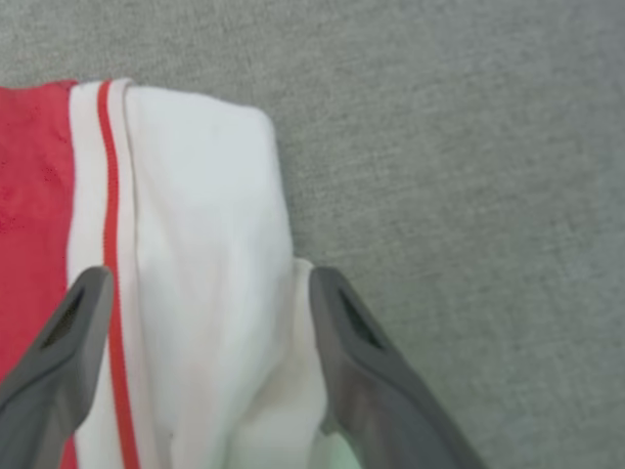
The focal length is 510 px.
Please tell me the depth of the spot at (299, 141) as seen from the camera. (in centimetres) I'd say 13.9 cm.
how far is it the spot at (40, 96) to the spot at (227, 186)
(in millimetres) Around 64 mm, point to point.
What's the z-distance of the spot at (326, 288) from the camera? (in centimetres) It's about 10.0 cm away.
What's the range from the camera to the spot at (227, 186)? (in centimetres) 12.4 cm.
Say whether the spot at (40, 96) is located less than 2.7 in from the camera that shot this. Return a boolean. false
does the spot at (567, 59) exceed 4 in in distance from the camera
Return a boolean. true
